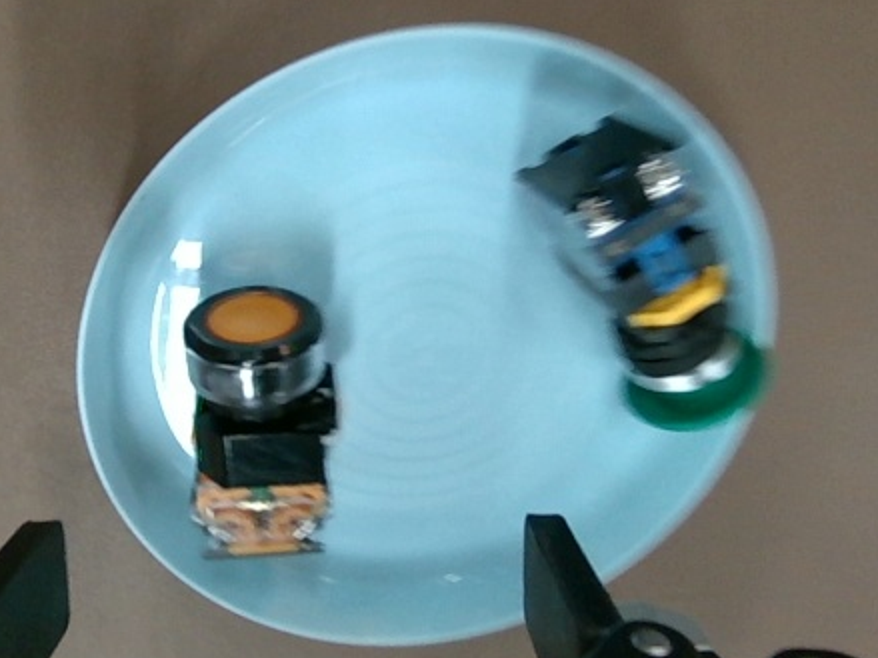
For the tool tip to get to the pale blue plate located at (x=353, y=183), move it 1.1 cm to the right, 7.4 cm up and 4.3 cm forward.
